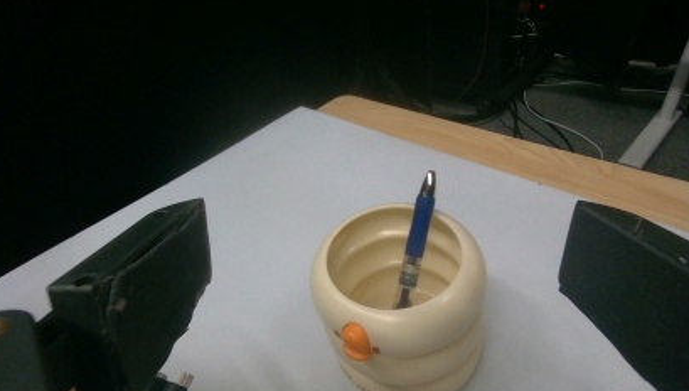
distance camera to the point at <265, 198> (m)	0.444
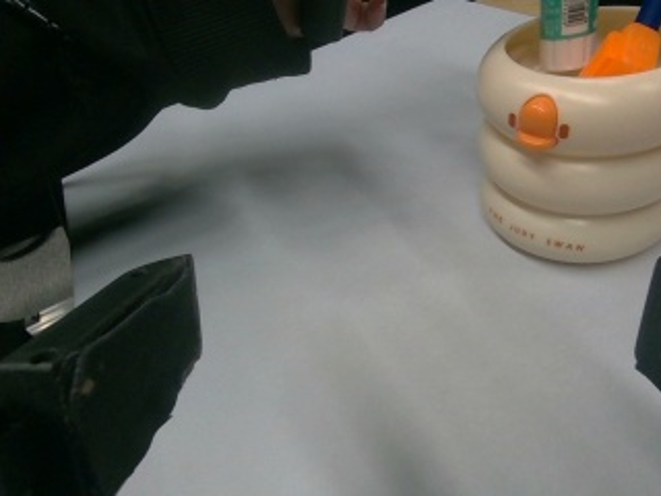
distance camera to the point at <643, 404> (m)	0.167
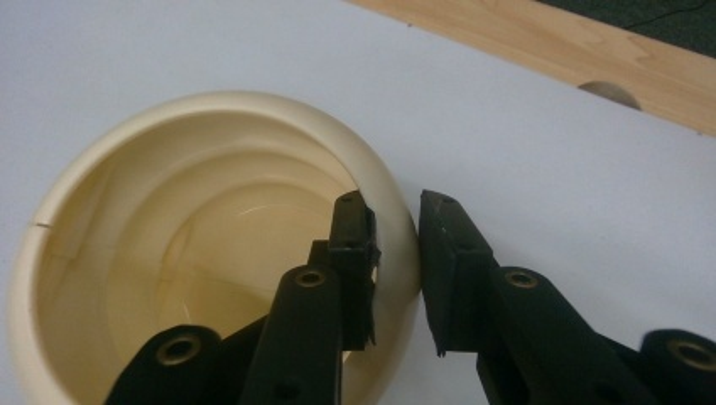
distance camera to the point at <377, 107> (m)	0.238
